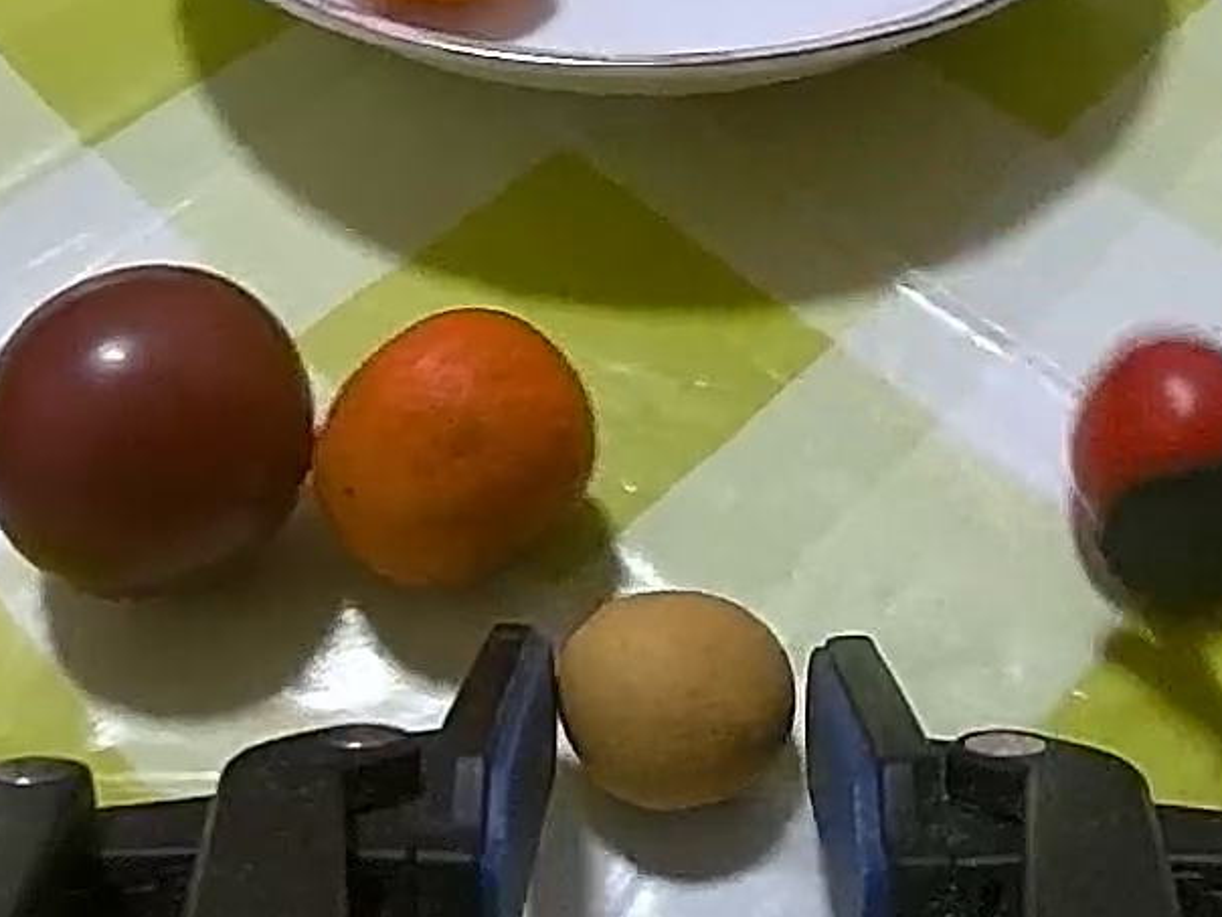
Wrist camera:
- Cutting a strip off one side of this photo to lose the orange located at <452, 446> but keep the tan longan, which side should I cut, left or right?
= left
- When swapping the dark tomato located at <142, 432> and the tan longan, which object travels toward the right of the frame: the dark tomato located at <142, 432> or the tan longan?
= the dark tomato
- In image coordinates where x increases rightward, what sign, negative or positive, does the horizontal displacement from the dark tomato located at <142, 432> to the orange located at <452, 446> have?
= positive
